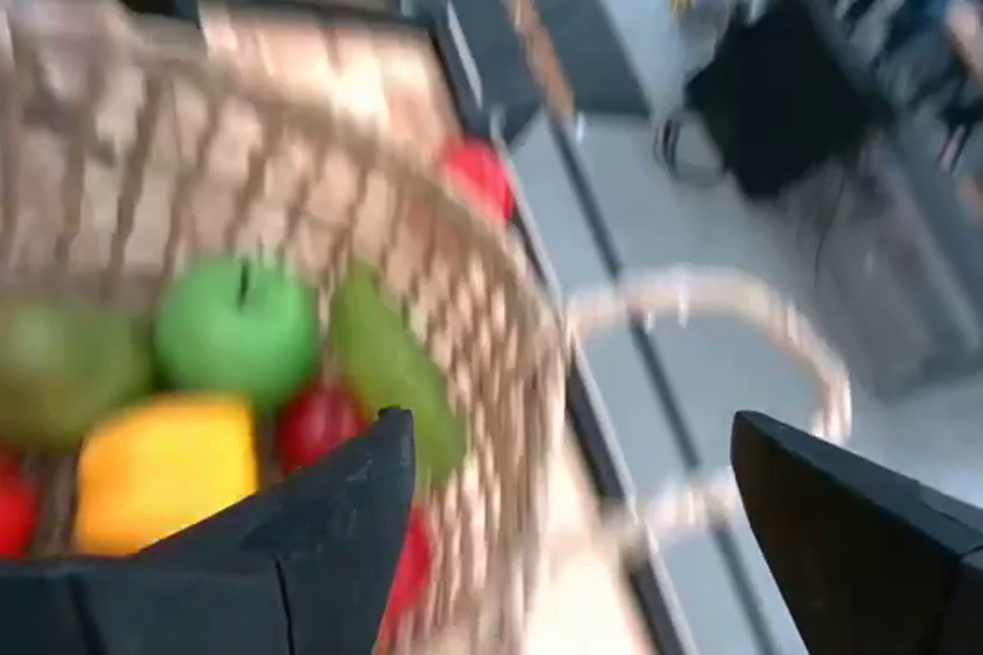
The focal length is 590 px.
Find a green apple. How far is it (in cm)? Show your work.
Location: (233, 328)
Opposite edges: (220, 389), (257, 260)
Size in pixels = sqrt((257 - 220)**2 + (389 - 260)**2) = 134 px
True size ~ 6.7 cm
Depth = focal length * true size / size in pixels = 590 * 6.7 / 134 = 29.5 cm
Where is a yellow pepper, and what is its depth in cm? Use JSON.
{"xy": [164, 472], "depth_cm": 25.7}
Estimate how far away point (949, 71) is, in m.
2.11
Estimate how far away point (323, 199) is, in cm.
29.9
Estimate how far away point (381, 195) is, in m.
0.29
